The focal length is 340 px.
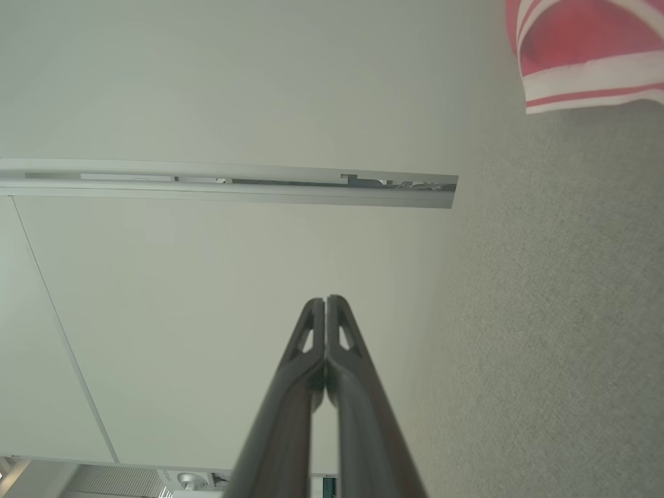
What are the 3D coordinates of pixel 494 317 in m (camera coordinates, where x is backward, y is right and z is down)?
(-0.288, 0.137, 0.058)

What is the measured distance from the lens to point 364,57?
0.644 meters

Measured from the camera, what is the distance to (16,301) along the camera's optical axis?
87.0cm

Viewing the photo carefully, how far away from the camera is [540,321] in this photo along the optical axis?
228 millimetres

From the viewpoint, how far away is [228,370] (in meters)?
0.955

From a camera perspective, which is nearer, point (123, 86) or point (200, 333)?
point (123, 86)

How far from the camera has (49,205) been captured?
76.9 cm

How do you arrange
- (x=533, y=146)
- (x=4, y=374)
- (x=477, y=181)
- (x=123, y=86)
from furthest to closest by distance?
1. (x=4, y=374)
2. (x=123, y=86)
3. (x=477, y=181)
4. (x=533, y=146)

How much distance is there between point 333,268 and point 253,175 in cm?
27.6

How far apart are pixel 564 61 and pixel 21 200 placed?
1026mm

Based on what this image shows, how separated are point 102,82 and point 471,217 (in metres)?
0.717

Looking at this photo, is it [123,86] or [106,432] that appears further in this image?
[106,432]

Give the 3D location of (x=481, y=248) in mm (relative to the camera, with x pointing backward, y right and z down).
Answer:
(-328, 142, 0)

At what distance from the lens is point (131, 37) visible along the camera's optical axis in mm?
628

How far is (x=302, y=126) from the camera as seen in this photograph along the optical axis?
69.8 centimetres

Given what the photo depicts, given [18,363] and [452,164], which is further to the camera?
[18,363]

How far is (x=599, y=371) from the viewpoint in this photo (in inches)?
7.00

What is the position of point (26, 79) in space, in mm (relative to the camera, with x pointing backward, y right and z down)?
(-652, -596, -333)

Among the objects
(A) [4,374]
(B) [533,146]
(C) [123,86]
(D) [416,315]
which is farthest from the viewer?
(A) [4,374]

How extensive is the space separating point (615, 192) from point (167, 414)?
1.225 meters

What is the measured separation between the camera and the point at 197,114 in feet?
2.255

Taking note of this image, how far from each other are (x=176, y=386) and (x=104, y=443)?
0.442 m

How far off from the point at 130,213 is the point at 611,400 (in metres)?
0.869
